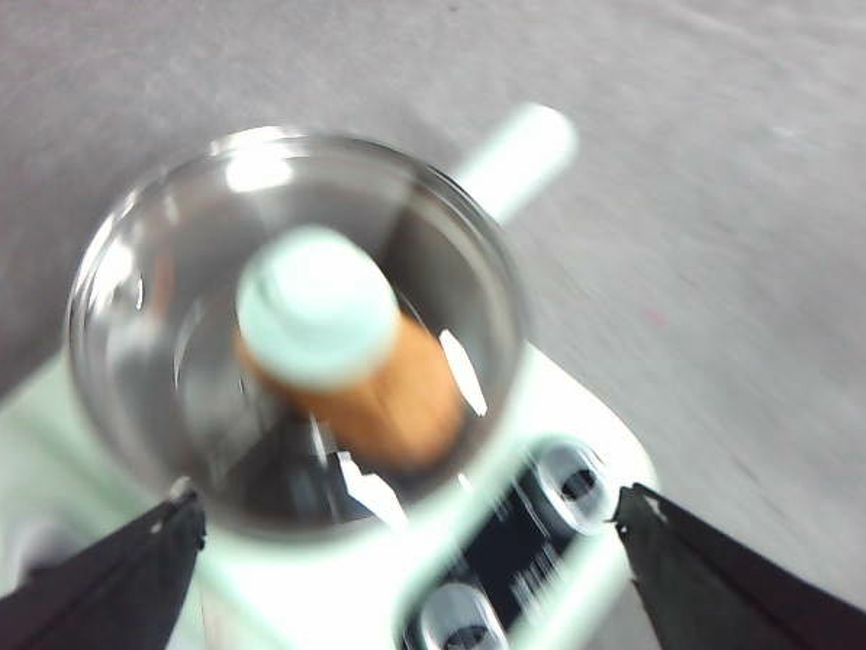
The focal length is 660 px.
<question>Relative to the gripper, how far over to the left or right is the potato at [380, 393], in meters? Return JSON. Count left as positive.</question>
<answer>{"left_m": 0.012}</answer>
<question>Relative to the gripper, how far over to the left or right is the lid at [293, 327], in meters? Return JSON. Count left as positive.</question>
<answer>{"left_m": 0.036}</answer>
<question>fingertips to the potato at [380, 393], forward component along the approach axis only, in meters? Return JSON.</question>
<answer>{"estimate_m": 0.103}</answer>
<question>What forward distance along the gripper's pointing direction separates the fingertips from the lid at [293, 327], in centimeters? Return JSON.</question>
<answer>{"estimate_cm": 7.7}</answer>
